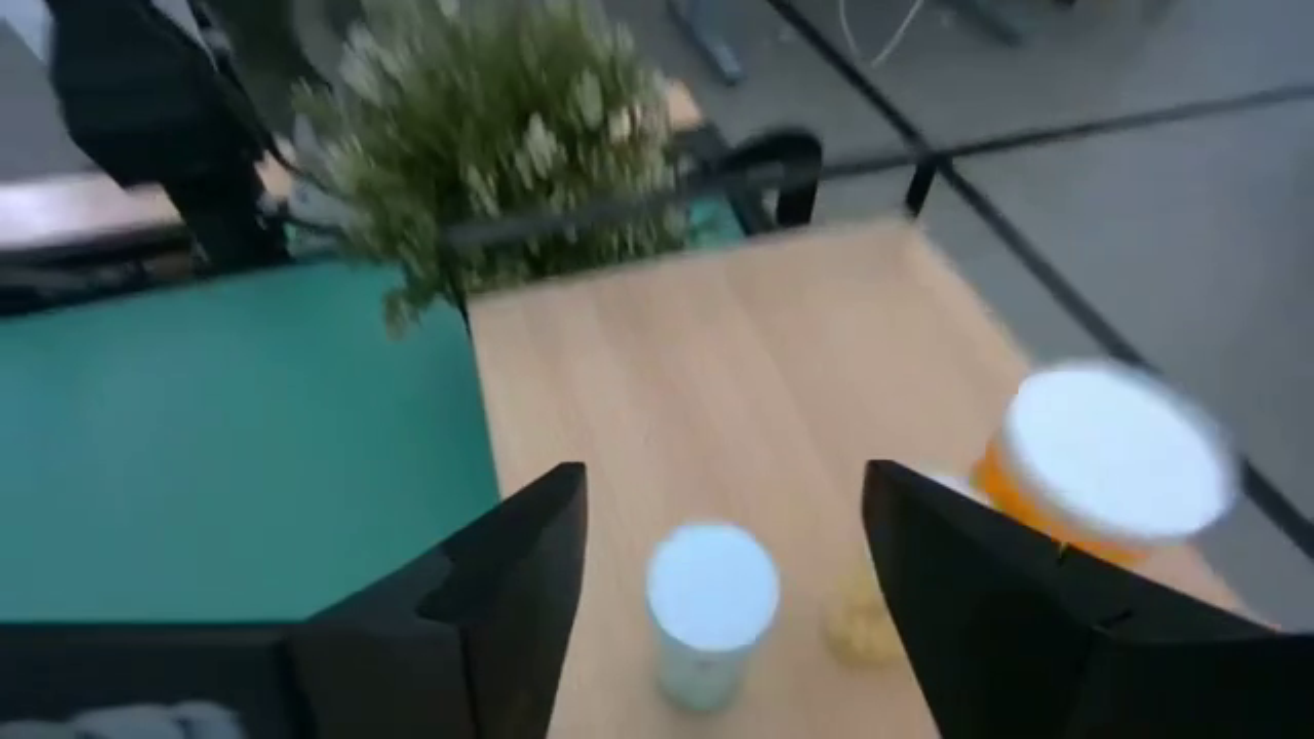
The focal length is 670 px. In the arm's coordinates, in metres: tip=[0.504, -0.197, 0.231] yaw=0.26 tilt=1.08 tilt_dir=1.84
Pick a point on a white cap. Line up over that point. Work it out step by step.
White cap: pixel (1115, 448)
Going straight down, the gripper lands at: (714, 569)
Offset right in the image ≈ 0.092 m
Offset up in the image ≈ 0.027 m
Image right, in the arm's axes = (cos(yaw), sin(yaw)) = (cos(0.26), sin(0.26)) = (0.966, 0.257)
Image up, in the arm's axes = (-sin(yaw), cos(yaw)) = (-0.257, 0.966)
Move = offset right · image right + offset up · image up = 0.092 · (0.966, 0.257) + 0.027 · (-0.257, 0.966) = (0.082, 0.050) m
New position = tip + move = (0.504, -0.197) + (0.082, 0.050) = (0.586, -0.147) m
Distance to move = √(0.082² + 0.050²) = 0.096 m
Already lined up (within 0.02 m)? 0.096 ≥ 0.02, so no
